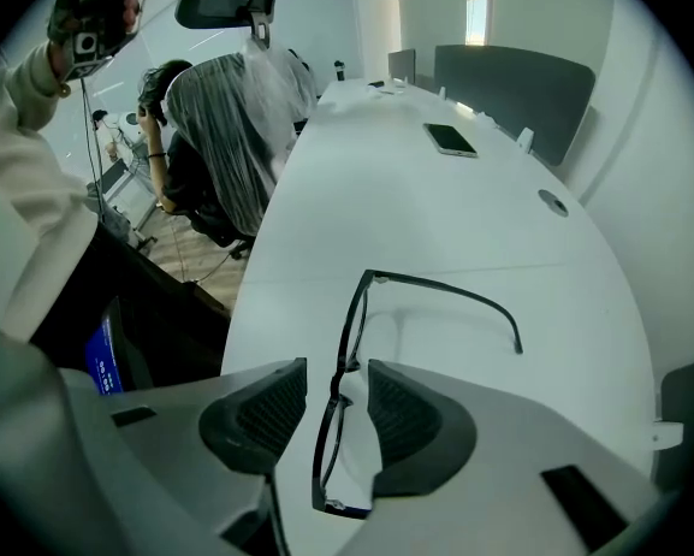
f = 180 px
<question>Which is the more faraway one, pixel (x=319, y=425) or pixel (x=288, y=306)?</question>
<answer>It would be pixel (x=288, y=306).</answer>
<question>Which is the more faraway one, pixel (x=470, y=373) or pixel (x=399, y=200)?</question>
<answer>It would be pixel (x=399, y=200).</answer>
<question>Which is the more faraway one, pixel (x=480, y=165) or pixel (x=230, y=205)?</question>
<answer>It would be pixel (x=230, y=205).</answer>
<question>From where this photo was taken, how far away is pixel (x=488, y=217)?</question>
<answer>I'd estimate 0.199m.</answer>
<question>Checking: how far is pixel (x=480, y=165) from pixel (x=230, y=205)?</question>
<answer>Around 0.717m, point to point.</answer>
